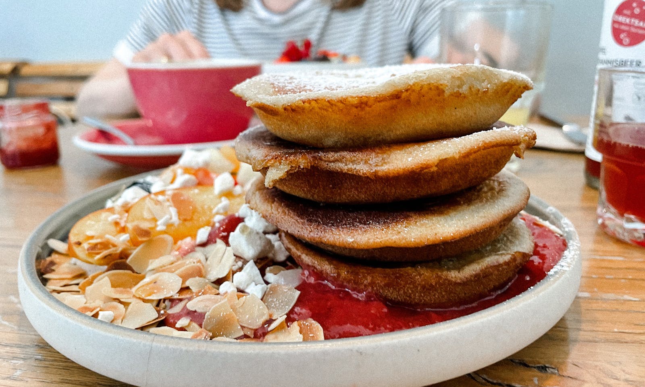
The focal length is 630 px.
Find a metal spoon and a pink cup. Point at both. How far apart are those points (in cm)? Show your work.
Metal spoon: at (108, 129), depth ≈ 47.7 cm
Pink cup: at (193, 98), depth ≈ 45.6 cm
Gap in the image plane ≈ 7.1 cm
Depth gap = 47.7 − 45.6 = 2.1 cm
Total distance = √(gap in the image plane² + depth gap²) = √(7.1² + 2.1²) = 7.4 cm
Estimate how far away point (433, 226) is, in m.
0.227
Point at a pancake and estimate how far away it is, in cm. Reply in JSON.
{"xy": [382, 166], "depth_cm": 22.3}
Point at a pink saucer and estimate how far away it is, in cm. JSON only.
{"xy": [142, 147], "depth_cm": 42.4}
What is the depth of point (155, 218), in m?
0.290
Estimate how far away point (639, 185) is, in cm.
30.9
